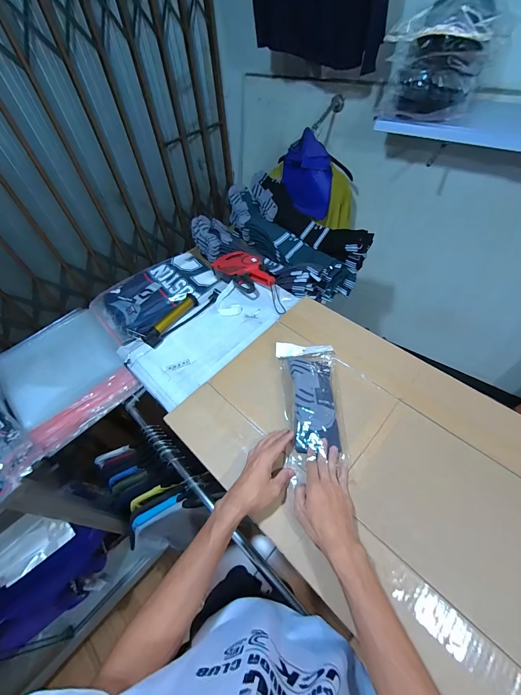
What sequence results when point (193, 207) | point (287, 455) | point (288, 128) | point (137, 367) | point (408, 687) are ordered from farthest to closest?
point (193, 207) → point (288, 128) → point (137, 367) → point (287, 455) → point (408, 687)

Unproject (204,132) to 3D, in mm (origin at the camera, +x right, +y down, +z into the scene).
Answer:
(-334, -1295, 1736)

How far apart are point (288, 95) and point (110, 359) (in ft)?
5.07

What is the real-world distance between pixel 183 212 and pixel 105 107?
2.094ft

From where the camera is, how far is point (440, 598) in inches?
17.38

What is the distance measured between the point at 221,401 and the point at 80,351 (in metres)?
0.57

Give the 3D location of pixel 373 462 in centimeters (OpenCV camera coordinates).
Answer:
(22.0, 22.4, 56.2)

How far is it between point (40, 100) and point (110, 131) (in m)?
0.28

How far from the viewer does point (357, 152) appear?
1.41 meters

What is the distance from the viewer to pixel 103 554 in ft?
3.25

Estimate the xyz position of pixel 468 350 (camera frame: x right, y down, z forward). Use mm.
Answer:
(1109, 18, 1541)

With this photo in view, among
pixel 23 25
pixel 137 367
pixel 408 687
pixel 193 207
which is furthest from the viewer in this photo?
pixel 193 207

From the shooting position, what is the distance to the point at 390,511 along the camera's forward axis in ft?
1.69

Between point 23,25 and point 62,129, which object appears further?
point 62,129

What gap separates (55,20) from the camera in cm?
109.8

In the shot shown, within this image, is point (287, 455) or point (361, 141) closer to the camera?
point (287, 455)

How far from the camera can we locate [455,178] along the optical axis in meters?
1.24

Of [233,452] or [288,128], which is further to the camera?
[288,128]

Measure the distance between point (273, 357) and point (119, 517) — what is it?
0.79 meters

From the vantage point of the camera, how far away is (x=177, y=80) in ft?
4.89

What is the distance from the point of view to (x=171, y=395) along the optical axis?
0.69 m

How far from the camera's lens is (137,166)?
1.58 metres

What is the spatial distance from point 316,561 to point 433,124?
134.7 centimetres
